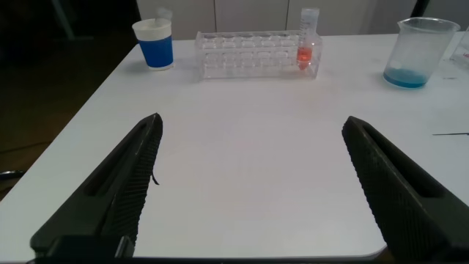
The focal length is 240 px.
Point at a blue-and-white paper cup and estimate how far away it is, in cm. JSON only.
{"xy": [152, 29], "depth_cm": 45.9}
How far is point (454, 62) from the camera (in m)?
0.500
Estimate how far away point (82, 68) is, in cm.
235.8
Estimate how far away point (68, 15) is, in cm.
304.4
